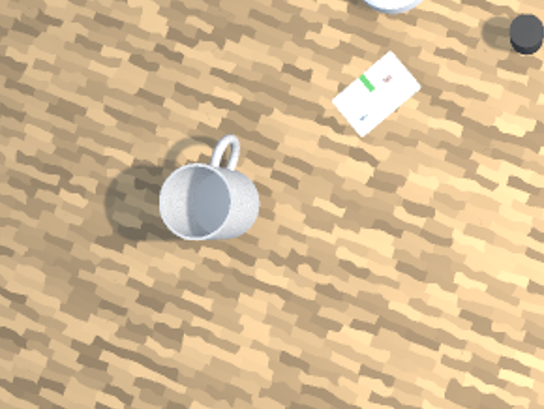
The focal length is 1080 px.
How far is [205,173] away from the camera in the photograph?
1.186m

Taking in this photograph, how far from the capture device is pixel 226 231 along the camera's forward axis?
1122 millimetres

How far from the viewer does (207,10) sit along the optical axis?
1.218 m

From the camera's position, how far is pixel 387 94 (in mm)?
1167

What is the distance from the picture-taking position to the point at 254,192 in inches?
46.61

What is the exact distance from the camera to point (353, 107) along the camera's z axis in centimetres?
117.5
